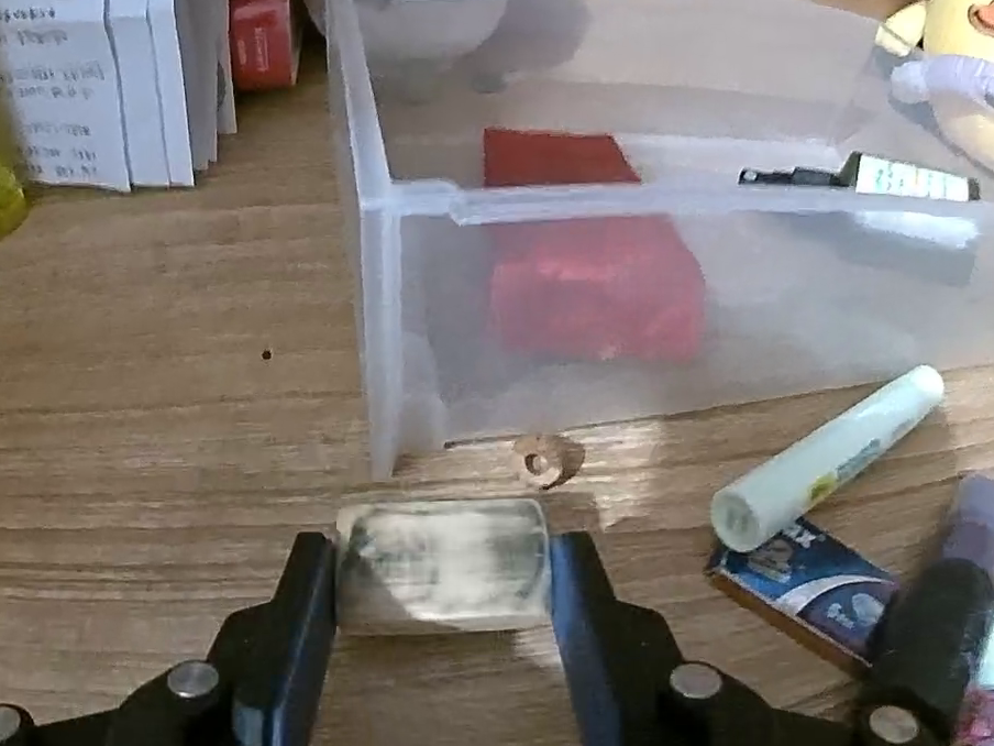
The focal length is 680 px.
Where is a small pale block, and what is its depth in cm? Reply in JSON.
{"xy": [440, 571], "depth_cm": 11.9}
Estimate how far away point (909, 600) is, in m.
0.126
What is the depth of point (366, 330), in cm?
12.4
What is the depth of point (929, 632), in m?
0.111
